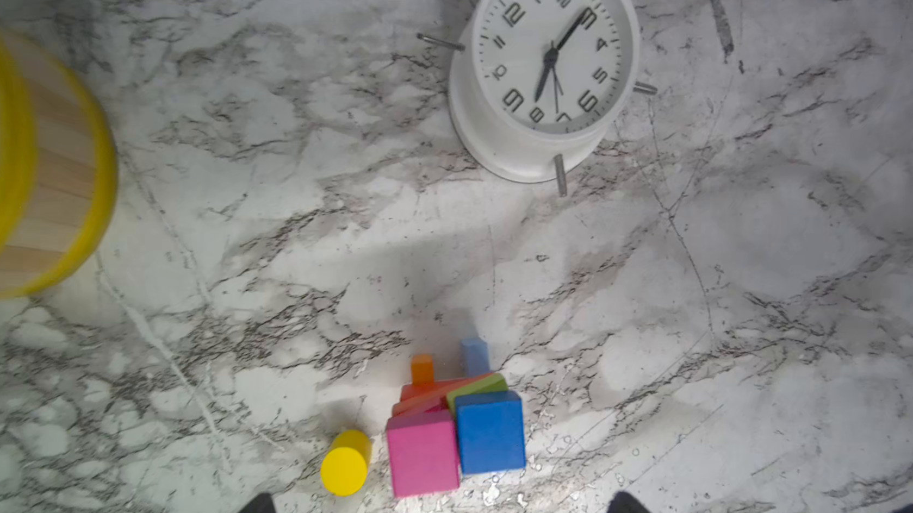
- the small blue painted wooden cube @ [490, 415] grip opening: 3.0 cm.
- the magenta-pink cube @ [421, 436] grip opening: 3.0 cm.
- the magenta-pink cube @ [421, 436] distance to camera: 16.1 cm.
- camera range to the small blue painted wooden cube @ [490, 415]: 16.2 cm.
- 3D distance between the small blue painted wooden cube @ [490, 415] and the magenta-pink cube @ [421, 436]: 3.2 cm.
